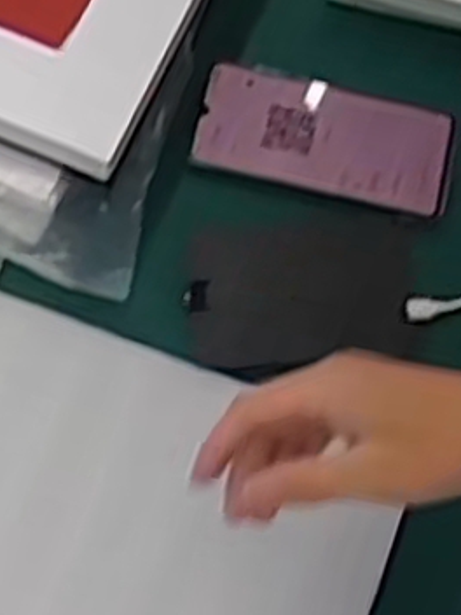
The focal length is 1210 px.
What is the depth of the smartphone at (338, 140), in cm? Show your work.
Edges: (202, 110), (446, 167)
Physical size across the view ≈ 14.4 cm
Apparent size = √((446 - 202)² + (167 - 110)²) = 251 px
Distance from the camera = focal length · physical size / apparent size = 1210 · 14.4 / 251 = 69.4 cm
